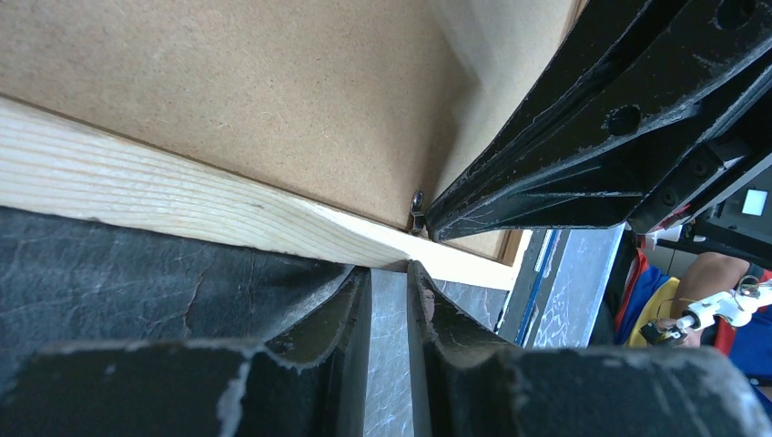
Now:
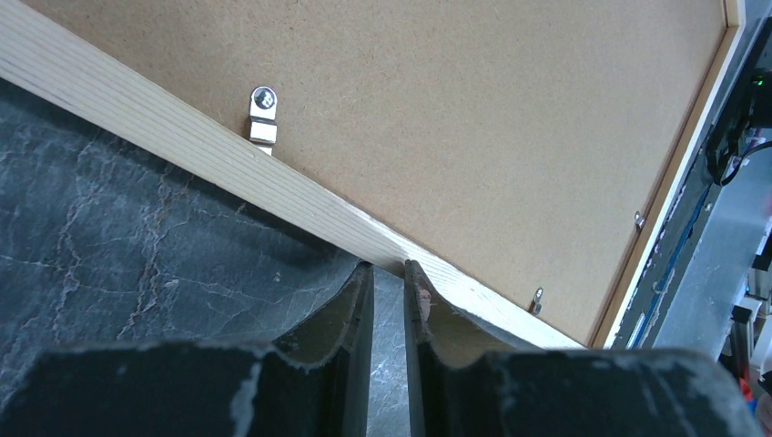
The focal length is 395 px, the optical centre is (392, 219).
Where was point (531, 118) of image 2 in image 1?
out of view
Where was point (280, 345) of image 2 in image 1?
on the gripper
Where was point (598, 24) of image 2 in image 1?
out of view
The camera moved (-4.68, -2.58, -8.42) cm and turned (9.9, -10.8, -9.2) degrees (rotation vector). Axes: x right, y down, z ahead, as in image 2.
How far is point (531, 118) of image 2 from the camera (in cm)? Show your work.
In image 1: out of view, so can't triangulate
Depth by eye: about 19.4 cm
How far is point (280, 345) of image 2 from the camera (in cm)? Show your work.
In image 1: it moves with the camera, so can't triangulate
Depth by eye: about 7.4 cm
